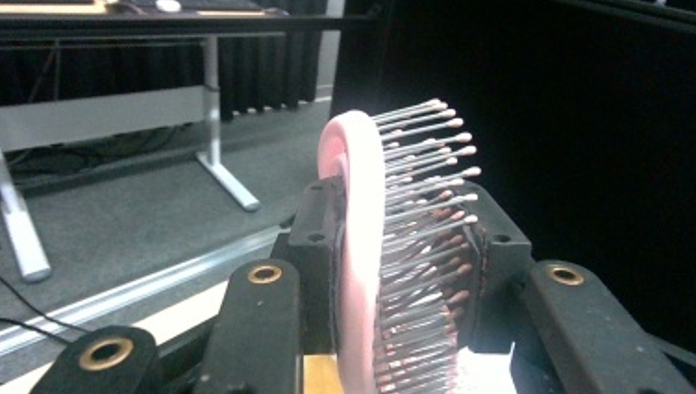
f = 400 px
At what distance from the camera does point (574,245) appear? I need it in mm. 1107 mm
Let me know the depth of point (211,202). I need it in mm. 1679 mm
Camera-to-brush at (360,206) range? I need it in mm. 78 mm
